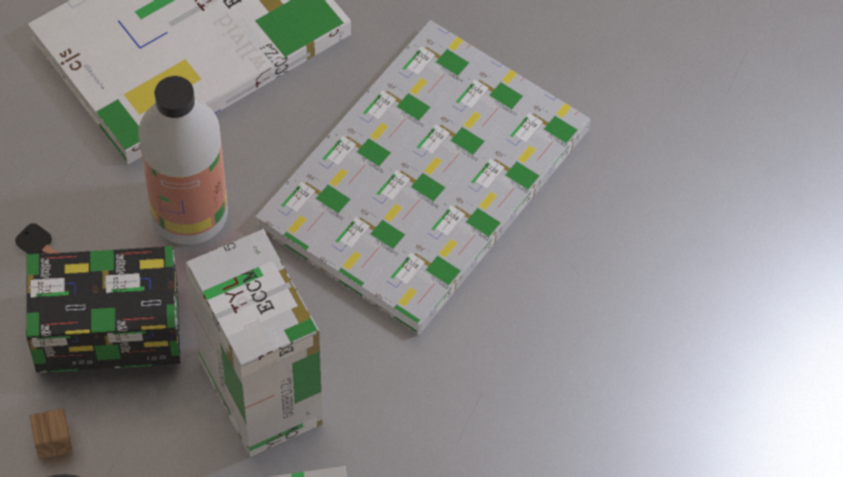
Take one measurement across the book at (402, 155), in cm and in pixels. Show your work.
True size ~ 16.9 cm
Edge pixels: (349, 111), (499, 236)
Size in the image = sqrt((499 - 349)**2 + (236 - 111)**2) = 195 px
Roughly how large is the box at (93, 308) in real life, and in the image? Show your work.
True size ~ 11.7 cm
Edge pixels: (25, 313), (178, 304)
Size in the image = sqrt((178 - 25)**2 + (313 - 304)**2) = 153 px
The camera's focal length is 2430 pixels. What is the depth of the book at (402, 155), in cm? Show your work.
Distance from the camera = focal length * true size / size in the image = 2430 * 16.9 / 195 = 210.6 cm
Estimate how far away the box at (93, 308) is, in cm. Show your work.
Distance from the camera = focal length * true size / size in the image = 2430 * 11.7 / 153 = 185.8 cm
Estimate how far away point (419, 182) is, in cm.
198.8
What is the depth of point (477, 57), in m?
2.05
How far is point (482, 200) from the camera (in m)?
1.98
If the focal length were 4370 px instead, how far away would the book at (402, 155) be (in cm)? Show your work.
Distance from the camera = focal length * true size / size in the image = 4370 * 16.9 / 195 = 378.7 cm
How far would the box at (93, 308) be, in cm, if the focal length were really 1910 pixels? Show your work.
Distance from the camera = focal length * true size / size in the image = 1910 * 11.7 / 153 = 146.1 cm
